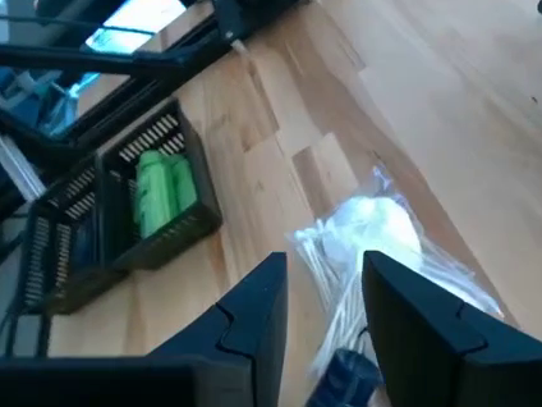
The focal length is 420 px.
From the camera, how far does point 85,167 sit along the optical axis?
0.48 metres

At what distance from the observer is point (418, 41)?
35.5cm

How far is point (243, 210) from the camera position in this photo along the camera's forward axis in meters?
0.38

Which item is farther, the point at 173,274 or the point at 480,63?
the point at 173,274

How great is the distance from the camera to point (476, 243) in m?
0.25

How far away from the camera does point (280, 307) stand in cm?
8.3

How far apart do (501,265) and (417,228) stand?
5.7cm

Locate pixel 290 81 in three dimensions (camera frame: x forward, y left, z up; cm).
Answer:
(42.6, -2.1, 12.6)

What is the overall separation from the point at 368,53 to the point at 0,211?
0.60m

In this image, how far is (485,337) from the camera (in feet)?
0.20

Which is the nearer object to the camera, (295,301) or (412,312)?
(412,312)

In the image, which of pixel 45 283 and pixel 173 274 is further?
pixel 45 283

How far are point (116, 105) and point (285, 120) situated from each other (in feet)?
1.02

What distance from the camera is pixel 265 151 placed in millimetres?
398

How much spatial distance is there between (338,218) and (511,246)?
0.357ft

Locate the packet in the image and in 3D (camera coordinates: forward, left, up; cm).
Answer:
(372, 232), at (26.5, -6.6, -1.9)

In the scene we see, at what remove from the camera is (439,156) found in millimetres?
293

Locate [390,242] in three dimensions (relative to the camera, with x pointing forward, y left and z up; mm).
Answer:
(259, -76, -25)
